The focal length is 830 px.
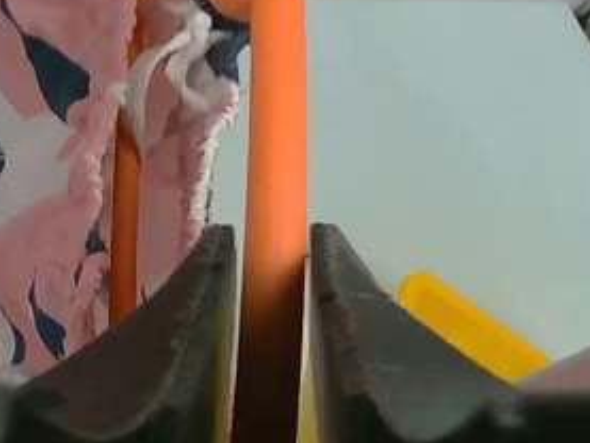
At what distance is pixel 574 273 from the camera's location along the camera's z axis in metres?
0.810

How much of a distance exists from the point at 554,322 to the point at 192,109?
620mm

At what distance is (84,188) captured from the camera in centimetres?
23.4

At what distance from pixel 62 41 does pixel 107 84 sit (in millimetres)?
25

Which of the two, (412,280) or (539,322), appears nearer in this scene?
(412,280)

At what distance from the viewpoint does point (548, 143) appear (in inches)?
34.68

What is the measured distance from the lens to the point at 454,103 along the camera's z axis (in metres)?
0.847

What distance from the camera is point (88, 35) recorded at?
228 mm

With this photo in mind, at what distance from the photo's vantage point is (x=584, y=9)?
1.028 m

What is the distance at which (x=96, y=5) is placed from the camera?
0.735ft

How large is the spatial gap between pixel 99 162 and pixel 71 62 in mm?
32

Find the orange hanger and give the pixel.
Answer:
[269, 54]

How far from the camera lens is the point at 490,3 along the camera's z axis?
0.950 meters

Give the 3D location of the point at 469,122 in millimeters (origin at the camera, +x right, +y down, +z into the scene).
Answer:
(177, -101, 844)

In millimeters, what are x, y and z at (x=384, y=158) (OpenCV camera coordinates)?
(82, -59, 771)

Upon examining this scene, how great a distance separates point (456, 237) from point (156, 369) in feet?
2.298

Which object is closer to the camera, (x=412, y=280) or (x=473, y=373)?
(x=473, y=373)

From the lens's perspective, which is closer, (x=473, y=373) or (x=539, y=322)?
(x=473, y=373)
